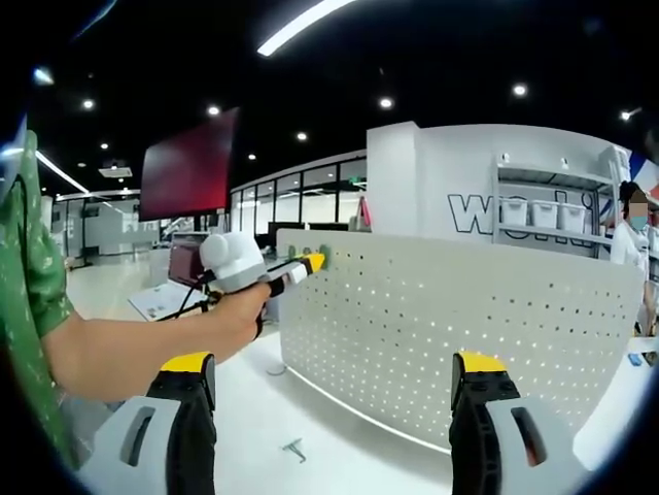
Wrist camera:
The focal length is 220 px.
Seen from the camera, which is farther off, the spot at (427, 158) or the spot at (472, 173)? Use a full sentence.
Comparing how far the spot at (427, 158) and the spot at (472, 173) are from the camera, the farther is the spot at (427, 158).
Need depth of the dark red screen at (186, 164) from the camera. Use a full sentence.
From the look of it, the dark red screen at (186, 164) is 59 cm from the camera.
Taking the spot at (391, 129) as the closer one, how much farther is the spot at (331, 193)? Use a full sentence.
Measured from the camera, the spot at (331, 193) sits behind the spot at (391, 129) by 175 cm.
how far away is the white table at (309, 411) from the spot at (331, 193)
Use a full sentence.
The actual distance between the spot at (331, 193) and the white table at (309, 411) is close to 414 cm.
From the camera, how far is the spot at (268, 432)? Use a full sentence.
In this image, the depth of the spot at (268, 432) is roughly 30 cm.
Is the separation between the spot at (390, 225) and the camera under 120 cm? (Y/N)
N.
is the spot at (299, 370) nearer to camera compared to the white table at (309, 411)
(Y/N)
N.
Please estimate how far the dark red screen at (186, 164) lies from the spot at (472, 173). Use a full sentence.
The straight-line distance between the dark red screen at (186, 164) and the spot at (472, 173) is 272 cm.
